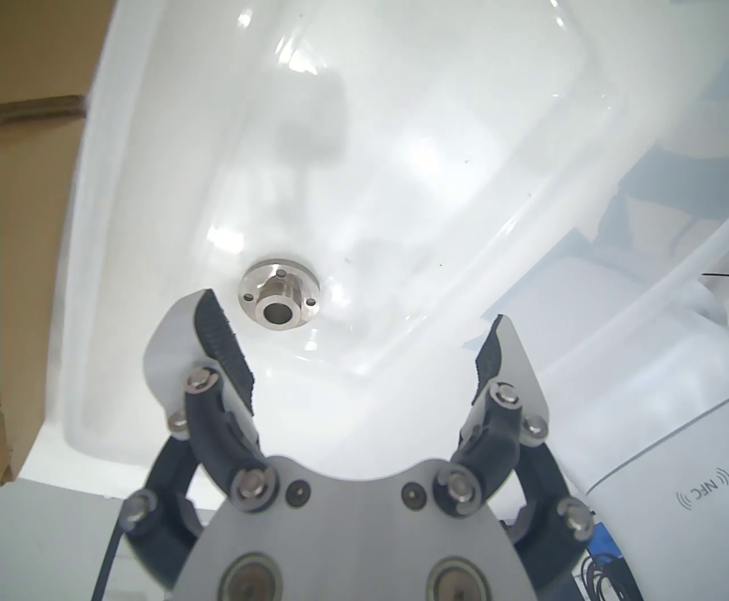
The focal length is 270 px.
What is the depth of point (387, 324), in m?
0.23
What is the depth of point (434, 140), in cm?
15.1
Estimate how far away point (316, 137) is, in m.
0.14
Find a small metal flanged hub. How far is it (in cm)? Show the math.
Position in the image: (278, 293)
Edges: (238, 295), (319, 295)
Size in the image = 319 - 238 = 81 px
Real size ~ 5.5 cm
Depth = focal length * real size / size in the image = 270 * 5.5 / 81 = 18.3 cm
